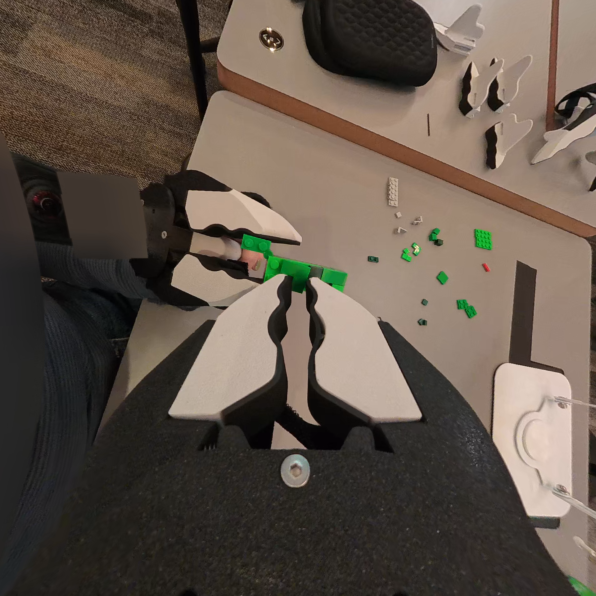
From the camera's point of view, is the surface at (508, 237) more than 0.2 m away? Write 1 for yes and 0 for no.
1
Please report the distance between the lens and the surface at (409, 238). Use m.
0.405
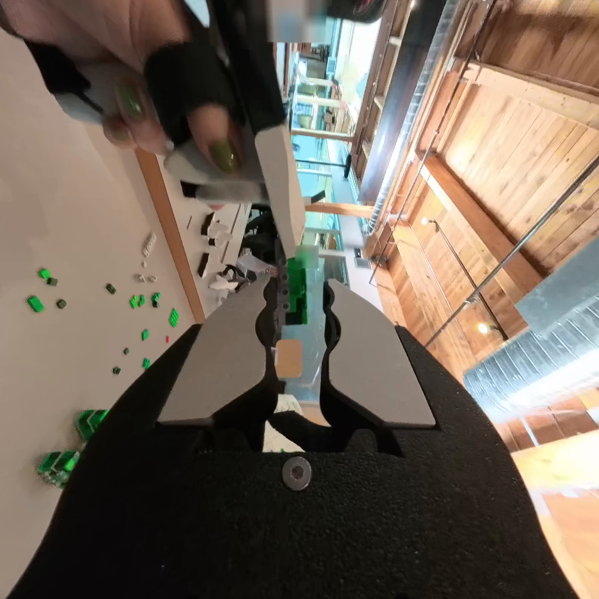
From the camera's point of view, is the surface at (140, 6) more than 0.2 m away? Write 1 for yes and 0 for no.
0
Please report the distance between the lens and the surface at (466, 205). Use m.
3.321
